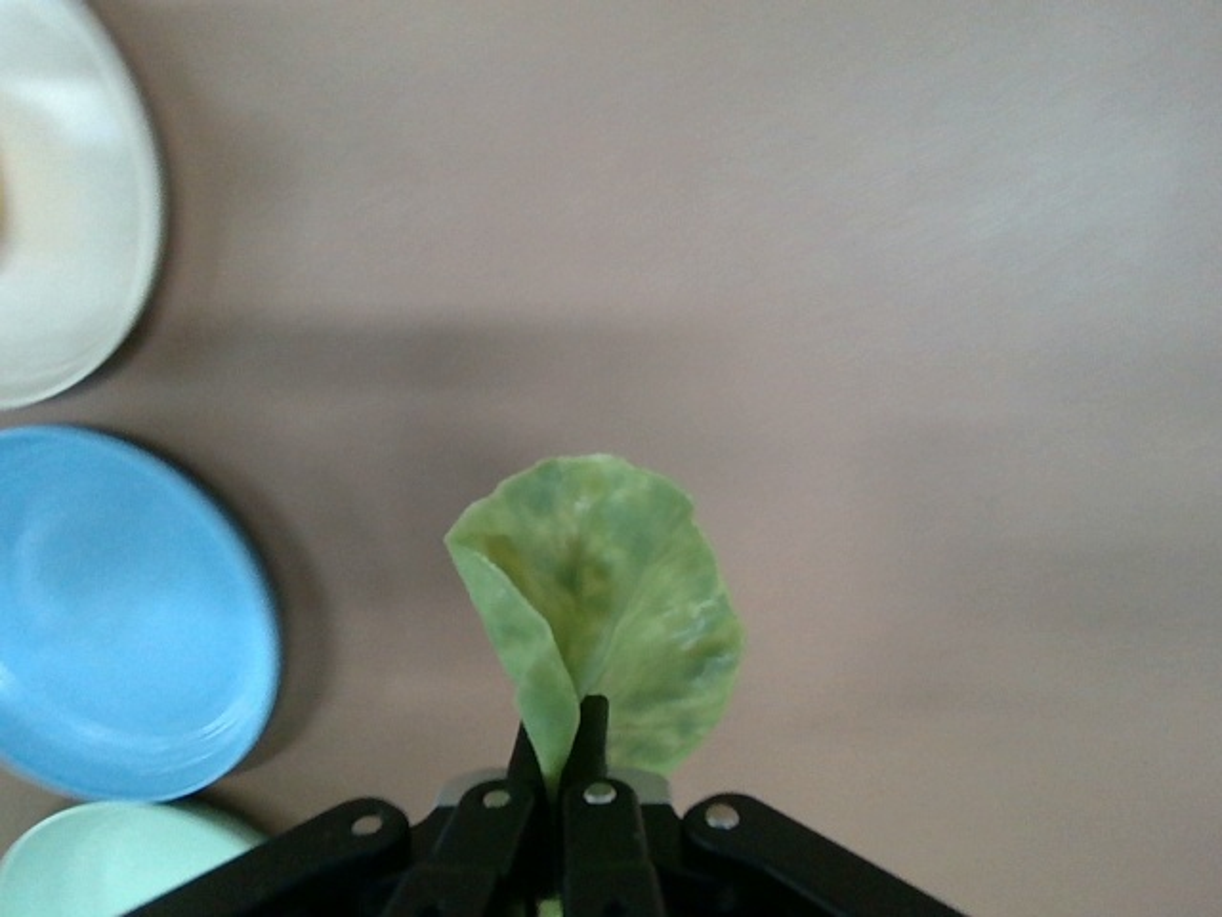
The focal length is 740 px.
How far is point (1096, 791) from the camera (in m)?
0.332
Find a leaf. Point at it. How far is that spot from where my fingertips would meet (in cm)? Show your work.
Where the fingertips would meet: pixel (566, 730), depth ≈ 16.4 cm
Leaf: pixel (608, 591), depth ≈ 15.6 cm
Ahead = object depth − fingertip depth = 15.6 − 16.4 = -0.8 cm
Right of the fingertips ≈ 0.9 cm
Down from the fingertips ≈ -3.2 cm
Distance = √(ahead² + right² + down²) = √((-0.8)² + 0.9² + (-3.2)²) = 3.4 cm
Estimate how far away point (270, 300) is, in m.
0.323
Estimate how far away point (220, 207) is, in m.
0.315
